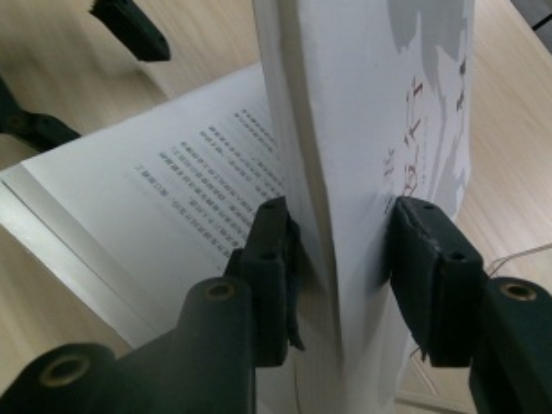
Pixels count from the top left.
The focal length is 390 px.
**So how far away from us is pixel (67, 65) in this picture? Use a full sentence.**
The estimated depth of pixel (67, 65) from the camera is 240 millimeters.

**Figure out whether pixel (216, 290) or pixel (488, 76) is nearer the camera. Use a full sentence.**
Looking at pixel (488, 76) and pixel (216, 290), the camera sits closer to pixel (216, 290).

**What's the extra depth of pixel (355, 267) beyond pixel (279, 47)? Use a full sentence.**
Subtracting the depth of pixel (279, 47) from that of pixel (355, 267) gives 22 millimeters.

